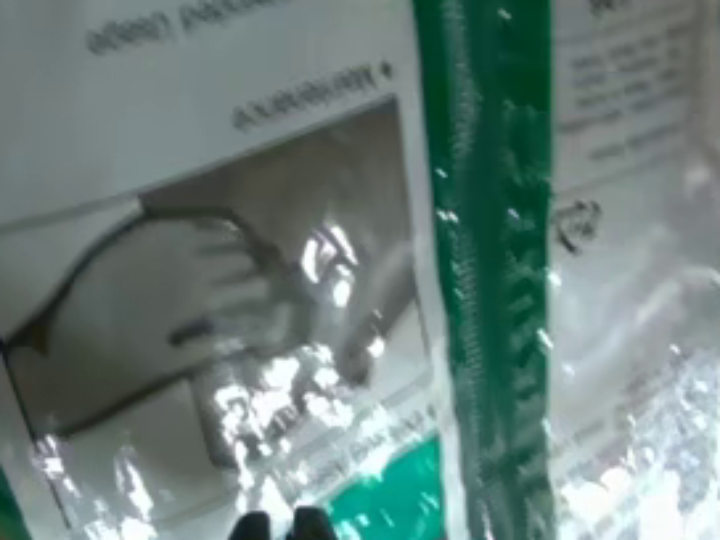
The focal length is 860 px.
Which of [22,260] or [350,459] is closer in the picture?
[22,260]

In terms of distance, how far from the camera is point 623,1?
13.4 centimetres

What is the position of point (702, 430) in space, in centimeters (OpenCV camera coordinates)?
(6.7, 3.1, 17.5)

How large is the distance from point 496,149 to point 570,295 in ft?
0.095

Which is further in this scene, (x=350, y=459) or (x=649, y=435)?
(x=649, y=435)

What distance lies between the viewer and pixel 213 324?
0.105 meters

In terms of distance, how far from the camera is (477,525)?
13.9 centimetres

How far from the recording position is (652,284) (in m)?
0.151

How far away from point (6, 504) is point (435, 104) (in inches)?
2.96

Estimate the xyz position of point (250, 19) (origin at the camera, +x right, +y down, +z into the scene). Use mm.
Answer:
(-13, -29, 99)

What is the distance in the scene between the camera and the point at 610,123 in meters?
0.135

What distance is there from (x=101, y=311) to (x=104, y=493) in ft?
0.076

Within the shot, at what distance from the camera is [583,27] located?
130 millimetres

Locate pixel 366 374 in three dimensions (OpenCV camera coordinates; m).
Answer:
(0.001, 0.014, 0.120)

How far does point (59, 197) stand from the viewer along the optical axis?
92 mm

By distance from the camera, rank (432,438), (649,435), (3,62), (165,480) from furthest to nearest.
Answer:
(649,435), (432,438), (165,480), (3,62)

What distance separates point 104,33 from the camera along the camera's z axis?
90 millimetres

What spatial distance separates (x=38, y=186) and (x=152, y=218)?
1.4 cm

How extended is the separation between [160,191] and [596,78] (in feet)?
0.232

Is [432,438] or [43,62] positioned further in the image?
[432,438]

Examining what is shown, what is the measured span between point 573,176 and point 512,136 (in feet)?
0.044

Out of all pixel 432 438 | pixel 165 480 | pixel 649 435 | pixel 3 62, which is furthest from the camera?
pixel 649 435

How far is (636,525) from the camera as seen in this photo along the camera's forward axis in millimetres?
166
